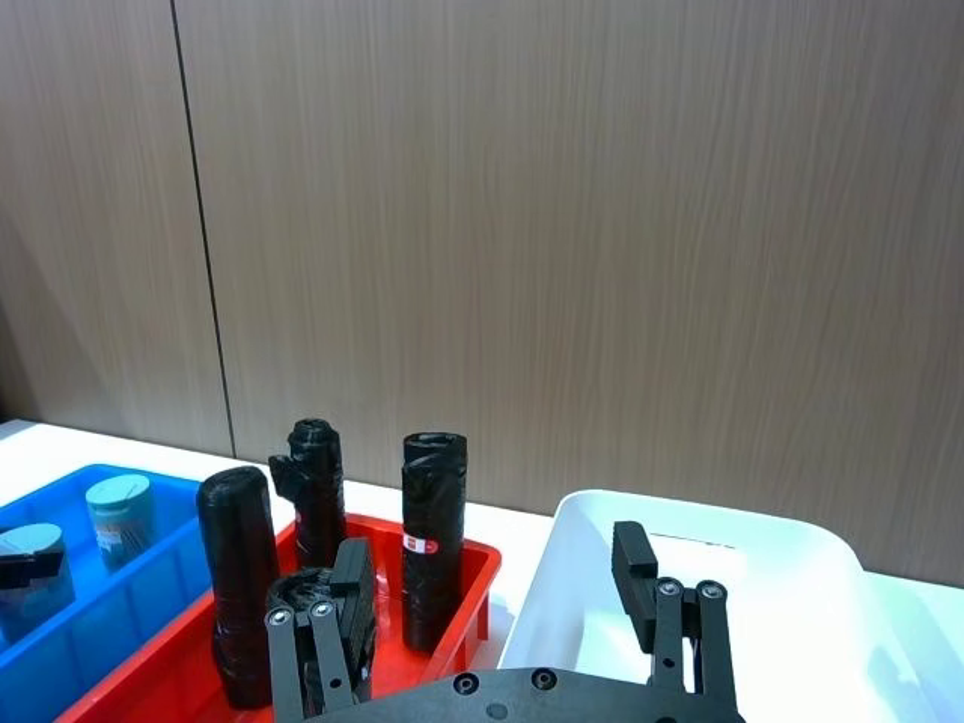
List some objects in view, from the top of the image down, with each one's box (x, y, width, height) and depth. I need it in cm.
black plastic bag roll: [268, 419, 78, 149], 44.1 cm
black plastic bag roll: [402, 434, 65, 218], 40.9 cm
blue plastic bin: [0, 465, 211, 258], 41.8 cm
black plastic bag roll: [196, 467, 83, 242], 35.7 cm
blue lidded canister: [86, 474, 68, 97], 49.4 cm
white plastic bin: [500, 491, 435, 232], 40.8 cm
red plastic bin: [59, 515, 441, 208], 36.9 cm

